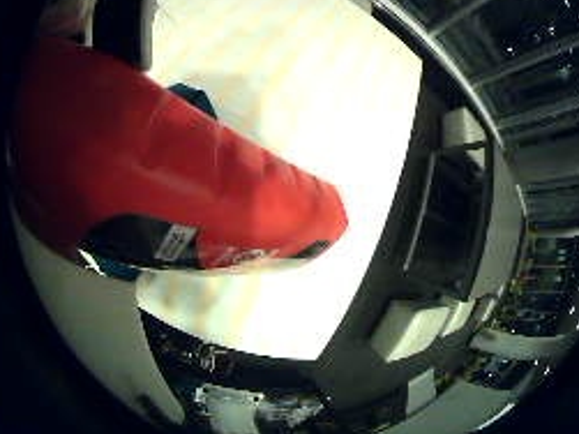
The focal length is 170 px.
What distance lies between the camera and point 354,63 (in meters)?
0.288

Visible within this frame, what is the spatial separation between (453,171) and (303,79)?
1858 millimetres

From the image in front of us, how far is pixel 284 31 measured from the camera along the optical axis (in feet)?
0.796

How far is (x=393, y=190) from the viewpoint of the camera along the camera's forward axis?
350 mm

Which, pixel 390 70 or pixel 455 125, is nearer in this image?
pixel 390 70

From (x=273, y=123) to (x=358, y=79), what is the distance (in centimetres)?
24.6

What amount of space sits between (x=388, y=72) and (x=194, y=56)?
495 millimetres

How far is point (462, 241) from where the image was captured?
4.637ft

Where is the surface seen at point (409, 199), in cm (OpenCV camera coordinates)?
(91.5, -7.9, 115.2)

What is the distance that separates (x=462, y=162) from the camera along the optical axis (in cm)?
117.9

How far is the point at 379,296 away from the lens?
1.224 metres

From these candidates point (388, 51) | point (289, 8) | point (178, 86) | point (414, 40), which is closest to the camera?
point (178, 86)

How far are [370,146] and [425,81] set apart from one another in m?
1.839

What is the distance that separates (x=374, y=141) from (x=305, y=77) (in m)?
0.211

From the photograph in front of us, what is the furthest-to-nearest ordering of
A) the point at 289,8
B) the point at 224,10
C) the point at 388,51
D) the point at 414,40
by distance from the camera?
the point at 414,40 → the point at 388,51 → the point at 289,8 → the point at 224,10

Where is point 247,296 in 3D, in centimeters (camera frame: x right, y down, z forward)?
(-7.7, 14.7, 32.0)

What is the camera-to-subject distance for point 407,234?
119.4 cm

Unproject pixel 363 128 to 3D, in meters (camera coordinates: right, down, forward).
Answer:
(0.159, -0.186, 0.316)

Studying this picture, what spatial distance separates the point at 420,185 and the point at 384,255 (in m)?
0.646

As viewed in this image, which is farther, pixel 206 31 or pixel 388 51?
pixel 388 51

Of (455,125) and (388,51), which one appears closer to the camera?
(388,51)

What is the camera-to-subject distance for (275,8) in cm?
22.2

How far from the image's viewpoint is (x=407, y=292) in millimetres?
1291
